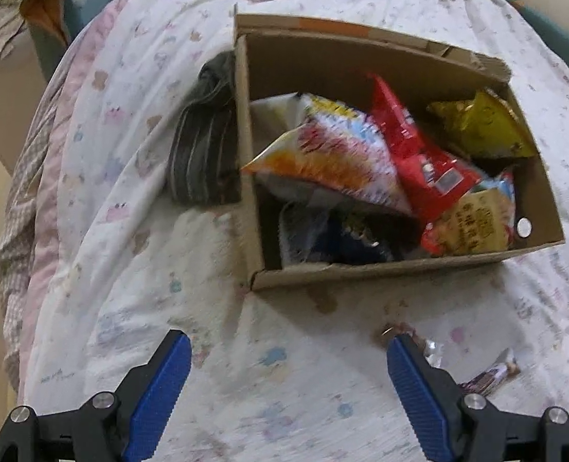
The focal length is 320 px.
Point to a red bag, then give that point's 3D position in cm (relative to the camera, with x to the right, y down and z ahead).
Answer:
(424, 160), at (8.9, -4.6, 18.6)

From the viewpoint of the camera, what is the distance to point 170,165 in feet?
0.901

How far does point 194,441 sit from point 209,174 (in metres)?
0.218

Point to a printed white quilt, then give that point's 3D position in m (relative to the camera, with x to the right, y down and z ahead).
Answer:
(287, 437), at (0.002, 0.140, 0.183)

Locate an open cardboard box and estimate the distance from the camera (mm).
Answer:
(537,213), 239 mm

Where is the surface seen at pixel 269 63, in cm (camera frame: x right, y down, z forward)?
(-1.3, -14.0, 23.9)

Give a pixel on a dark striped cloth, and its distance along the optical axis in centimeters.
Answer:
(204, 156), 27.4 centimeters

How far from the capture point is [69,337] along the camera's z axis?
7.76 inches

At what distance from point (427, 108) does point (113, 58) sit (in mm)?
361

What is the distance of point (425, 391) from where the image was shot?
74 millimetres

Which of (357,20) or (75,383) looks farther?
(357,20)

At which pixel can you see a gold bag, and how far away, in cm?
(481, 125), 23.6 cm

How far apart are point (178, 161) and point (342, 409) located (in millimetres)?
247

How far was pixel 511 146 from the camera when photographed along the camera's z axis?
0.237 meters

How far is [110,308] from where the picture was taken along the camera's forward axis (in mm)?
219

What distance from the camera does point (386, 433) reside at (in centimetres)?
18.7

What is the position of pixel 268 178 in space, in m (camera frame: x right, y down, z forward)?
(-0.009, -0.028, 0.171)

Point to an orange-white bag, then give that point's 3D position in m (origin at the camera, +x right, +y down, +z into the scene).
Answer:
(332,165), at (0.025, -0.035, 0.167)

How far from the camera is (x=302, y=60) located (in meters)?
0.239

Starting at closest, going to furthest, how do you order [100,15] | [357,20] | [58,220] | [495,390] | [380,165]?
1. [380,165]
2. [495,390]
3. [58,220]
4. [100,15]
5. [357,20]

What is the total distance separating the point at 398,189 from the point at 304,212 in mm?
69

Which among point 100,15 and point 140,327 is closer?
point 140,327

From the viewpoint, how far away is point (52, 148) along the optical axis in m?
0.254
